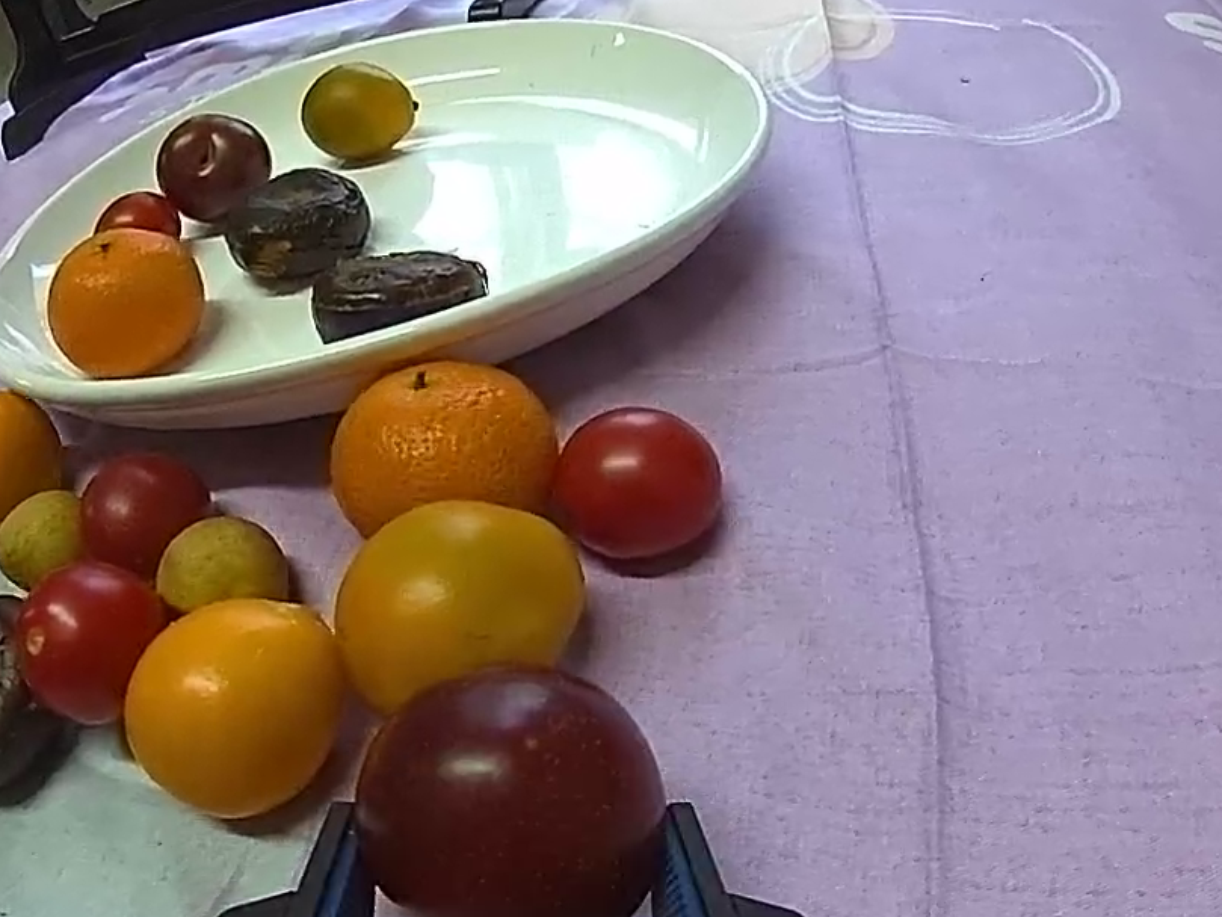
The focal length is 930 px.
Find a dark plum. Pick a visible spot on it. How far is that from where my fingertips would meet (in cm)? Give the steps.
Where the fingertips would meet: at (522, 851), depth ≈ 12.9 cm
Dark plum: at (509, 810), depth ≈ 10.2 cm
Forward = object depth - fingertip depth = 10.2 - 12.9 = -2.7 cm
Right of the fingertips ≈ -0.2 cm
Down from the fingertips ≈ -1.3 cm
Distance = √(forward² + right² + down²) = √((-2.7)² + (-0.2)² + (-1.3)²) = 3.0 cm
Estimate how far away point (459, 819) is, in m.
0.102
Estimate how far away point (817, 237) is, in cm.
23.6
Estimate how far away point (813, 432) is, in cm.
18.9
